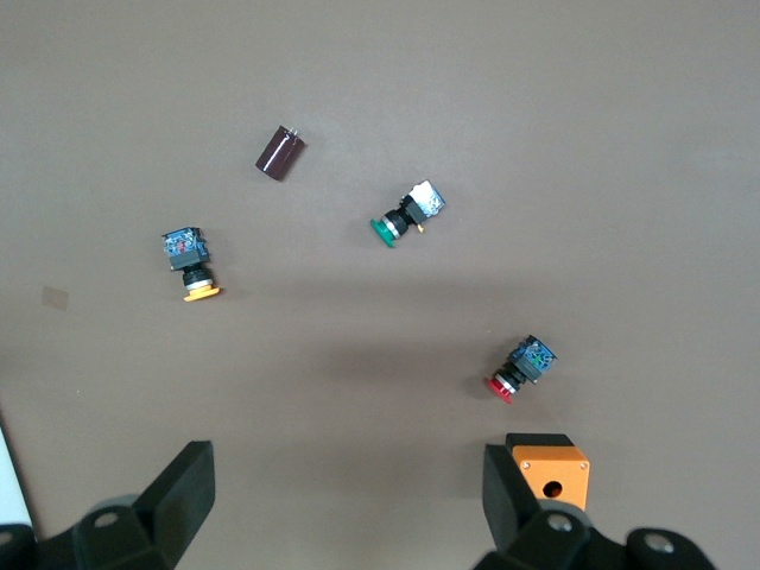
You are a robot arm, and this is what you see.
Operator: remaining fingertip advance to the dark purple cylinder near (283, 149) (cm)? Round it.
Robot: 34 cm along the approach axis.
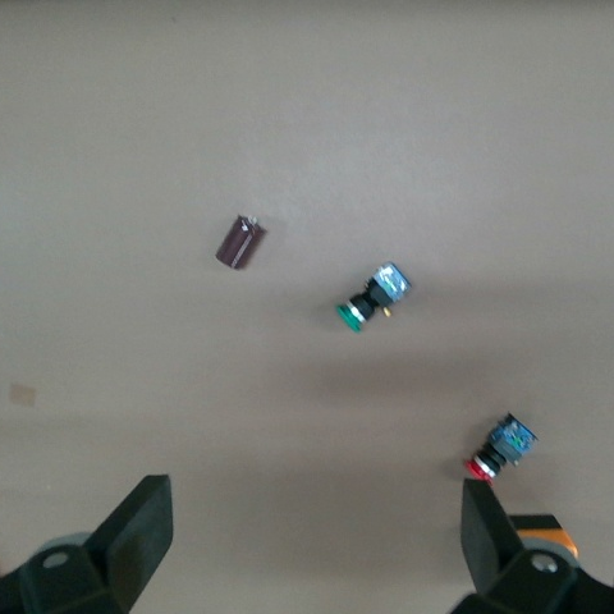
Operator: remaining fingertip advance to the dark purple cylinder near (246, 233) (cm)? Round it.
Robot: 36 cm along the approach axis.
